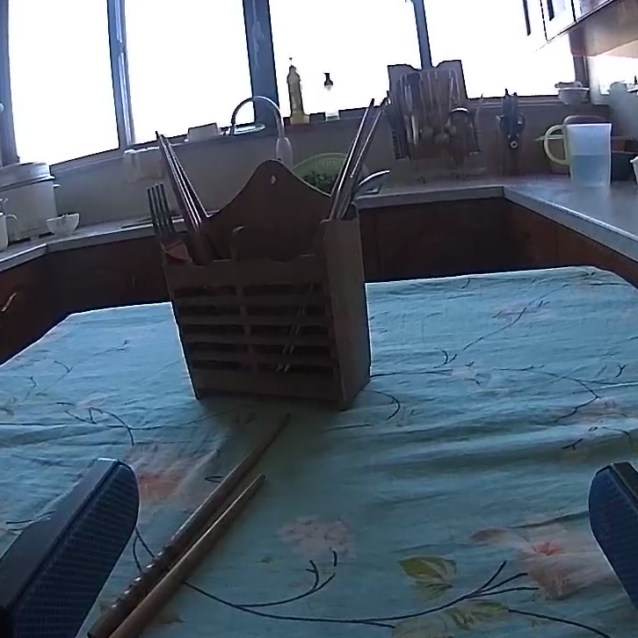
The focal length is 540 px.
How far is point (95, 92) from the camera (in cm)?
193.9
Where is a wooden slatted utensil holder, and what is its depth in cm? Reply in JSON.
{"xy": [272, 316], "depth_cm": 37.2}
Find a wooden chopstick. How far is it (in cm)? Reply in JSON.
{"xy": [180, 542], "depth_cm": 23.8}
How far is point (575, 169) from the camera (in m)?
1.19
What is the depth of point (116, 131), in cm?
198.3
